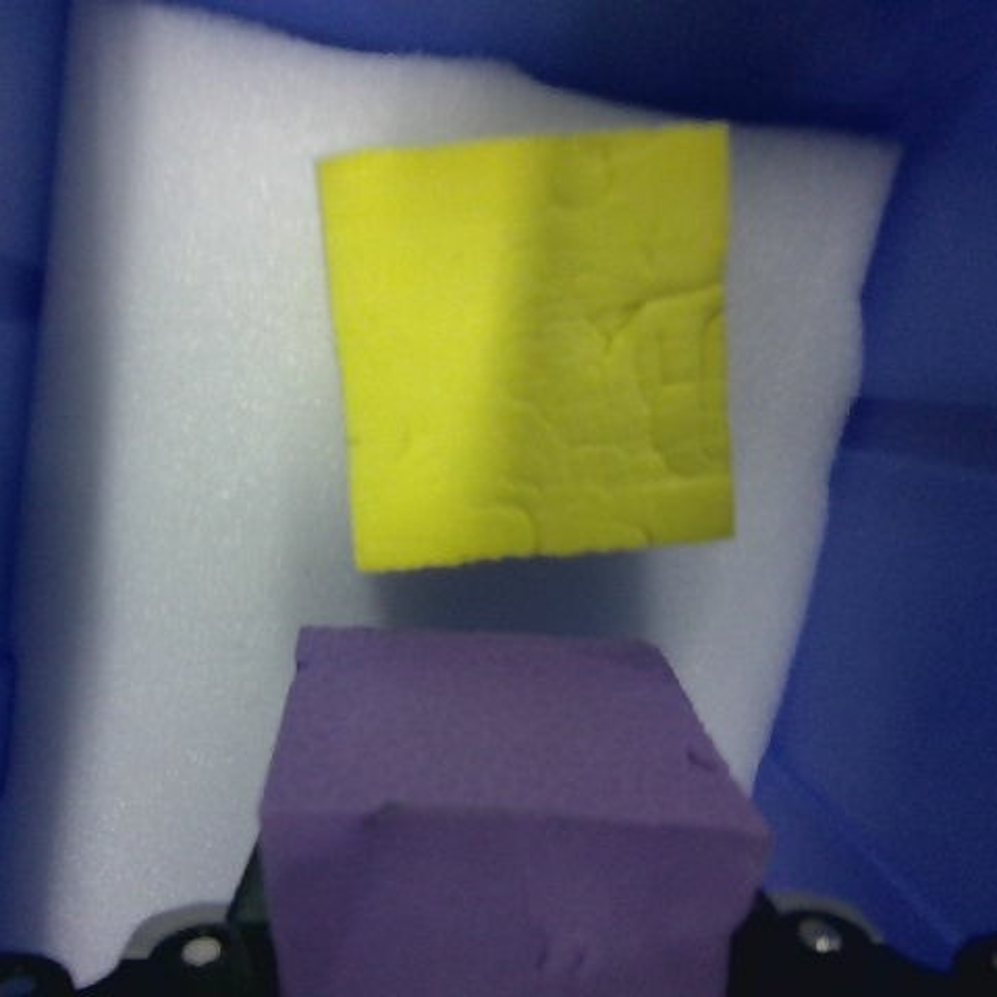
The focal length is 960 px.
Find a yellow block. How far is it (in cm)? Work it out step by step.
Position in the image: (528, 285)
Opposite edges: (522, 139), (558, 553)
Apparent span = √((558 - 522)² + (553 - 139)²) = 416 px
Actual span ≈ 6.2 cm
Depth = focal length · actual span / apparent span = 960 · 6.2 / 416 = 14.3 cm
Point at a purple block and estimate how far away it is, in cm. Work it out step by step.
Position in the image: (505, 815)
Opposite edges: (262, 813), (755, 813)
Apparent span = 755 - 262 = 493 px
Actual span ≈ 6.4 cm
Depth = focal length · actual span / apparent span = 960 · 6.4 / 493 = 12.5 cm
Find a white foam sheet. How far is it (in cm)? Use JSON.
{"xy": [185, 528], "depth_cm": 20.8}
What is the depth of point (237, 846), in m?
0.131
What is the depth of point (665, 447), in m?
0.146
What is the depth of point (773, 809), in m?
0.212
